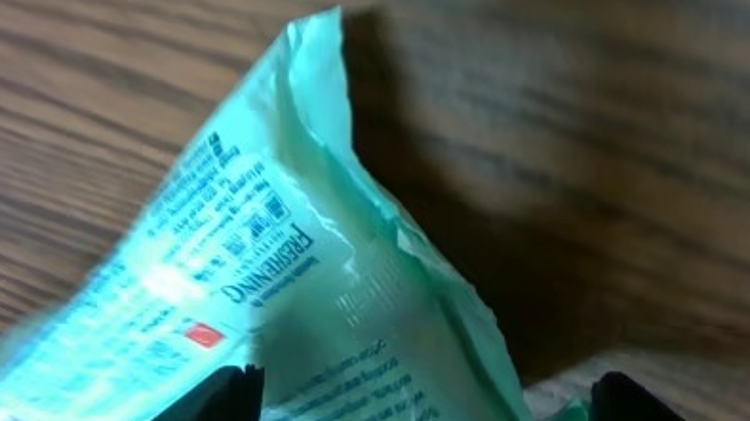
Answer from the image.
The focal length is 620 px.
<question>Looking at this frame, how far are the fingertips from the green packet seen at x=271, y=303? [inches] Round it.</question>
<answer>1</answer>
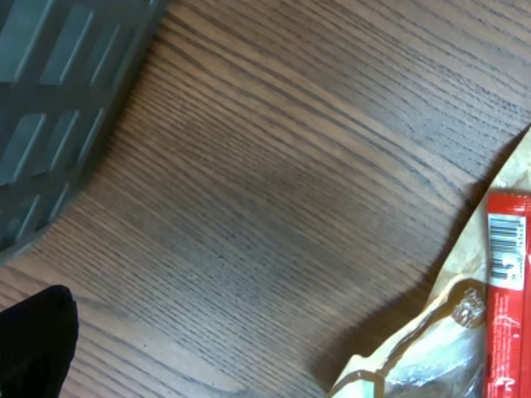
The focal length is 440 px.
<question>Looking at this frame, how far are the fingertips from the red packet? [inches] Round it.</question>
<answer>6</answer>
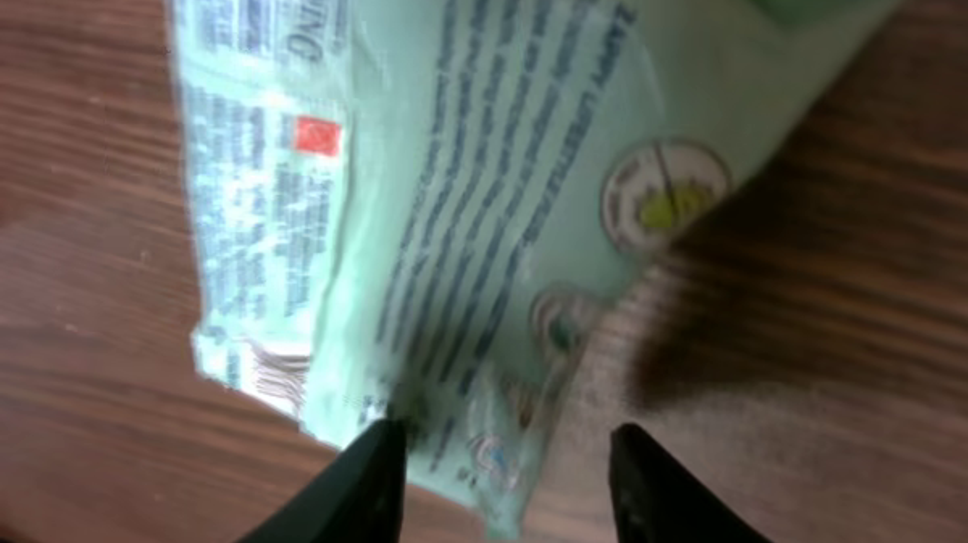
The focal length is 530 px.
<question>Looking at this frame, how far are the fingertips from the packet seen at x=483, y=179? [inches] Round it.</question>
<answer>2</answer>
